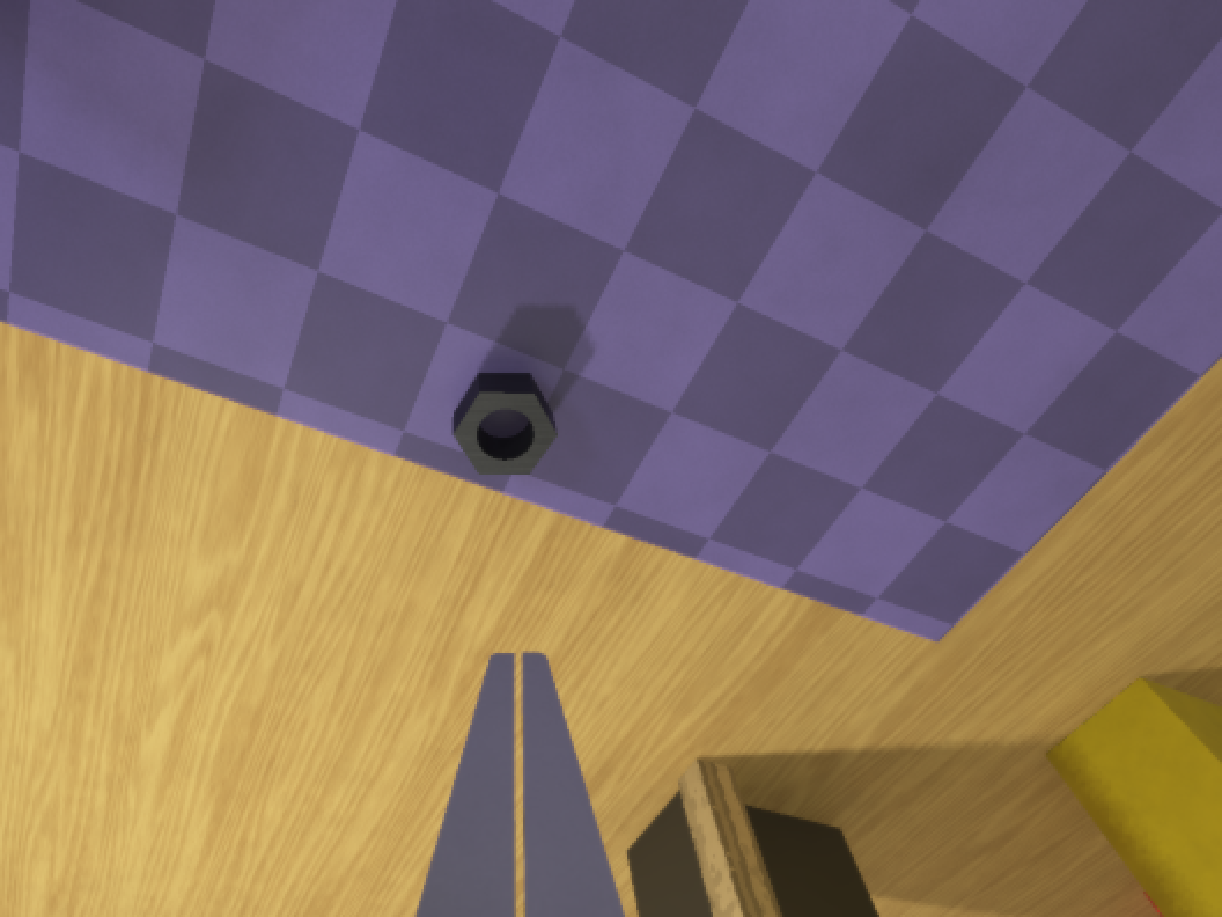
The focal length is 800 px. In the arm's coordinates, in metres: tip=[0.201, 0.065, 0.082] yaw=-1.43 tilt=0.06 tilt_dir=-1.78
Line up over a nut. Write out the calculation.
Nut: at (503, 448)
Going straight down, the gripper lands at: (492, 356)
Error right in the image ≈ 0.002 m
Error up in the image ≈ -0.026 m
Image right, in the arm's axes = (cos(yaw), sin(yaw)) = (cos(-1.43), sin(-1.43)) = (0.140, -0.990)
Image up, in the arm's axes = (-sin(yaw), cos(yaw)) = (0.990, 0.140)
Move = error right × image right + error up × image up = 0.002 × (0.140, -0.990) + (-0.026) × (0.990, 0.140) = (-0.025, -0.006) m
New position = tip + move = (0.201, 0.065) + (-0.025, -0.006) = (0.176, 0.059) m
Length of the move = √((-0.025)² + (-0.006)²) = 0.026 m
Lined up to begin with (within 0.02 m)? 0.026 ≥ 0.02, so no
